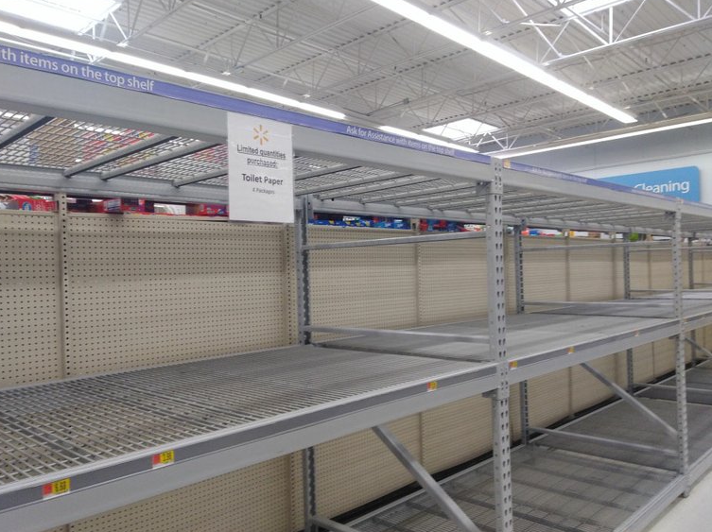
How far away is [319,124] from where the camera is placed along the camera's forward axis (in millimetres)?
1444

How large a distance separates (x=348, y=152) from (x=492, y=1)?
22.5 ft

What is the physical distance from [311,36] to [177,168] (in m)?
6.39

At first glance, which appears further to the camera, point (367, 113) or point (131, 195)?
point (367, 113)

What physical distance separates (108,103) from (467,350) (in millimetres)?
1768

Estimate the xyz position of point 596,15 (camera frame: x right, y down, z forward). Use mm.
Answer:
(3505, -3657, 7767)

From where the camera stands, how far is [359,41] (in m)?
8.30

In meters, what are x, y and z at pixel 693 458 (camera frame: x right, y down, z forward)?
(2.52, 1.44, 3.93)

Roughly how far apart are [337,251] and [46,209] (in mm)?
1479

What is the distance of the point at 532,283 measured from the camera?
458 centimetres

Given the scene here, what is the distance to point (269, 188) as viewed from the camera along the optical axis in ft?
4.31

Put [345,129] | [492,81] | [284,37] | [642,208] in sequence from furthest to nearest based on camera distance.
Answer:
[492,81] → [284,37] → [642,208] → [345,129]

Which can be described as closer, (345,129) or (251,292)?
(345,129)

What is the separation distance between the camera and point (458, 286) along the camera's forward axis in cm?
387

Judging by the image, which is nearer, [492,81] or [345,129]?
[345,129]

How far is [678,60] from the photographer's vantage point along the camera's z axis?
9.23 metres

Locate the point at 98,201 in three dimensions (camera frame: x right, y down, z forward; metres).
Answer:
(-1.06, -0.26, 2.15)

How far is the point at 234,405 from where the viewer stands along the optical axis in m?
1.42

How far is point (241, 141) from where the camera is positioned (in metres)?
1.26

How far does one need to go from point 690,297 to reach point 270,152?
5.56 meters

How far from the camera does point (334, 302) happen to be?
9.82 feet

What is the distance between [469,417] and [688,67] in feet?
29.3

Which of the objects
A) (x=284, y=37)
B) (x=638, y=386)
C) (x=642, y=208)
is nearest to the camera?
(x=642, y=208)
